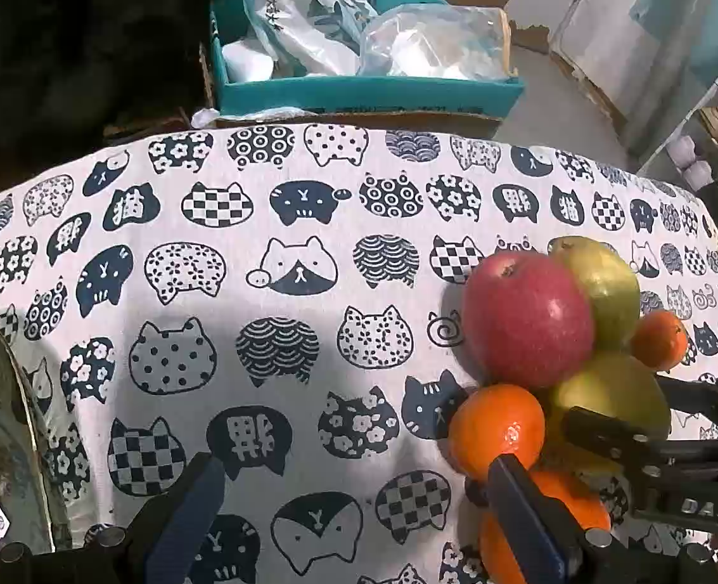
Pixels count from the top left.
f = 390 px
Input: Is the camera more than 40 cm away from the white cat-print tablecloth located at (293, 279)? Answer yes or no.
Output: no
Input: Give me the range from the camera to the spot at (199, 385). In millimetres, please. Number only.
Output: 160
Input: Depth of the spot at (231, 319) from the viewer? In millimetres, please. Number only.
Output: 181
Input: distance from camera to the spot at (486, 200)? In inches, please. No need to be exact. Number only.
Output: 10
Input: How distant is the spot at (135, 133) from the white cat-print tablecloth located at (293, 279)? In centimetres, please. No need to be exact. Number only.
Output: 60
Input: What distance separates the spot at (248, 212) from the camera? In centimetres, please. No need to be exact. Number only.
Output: 22
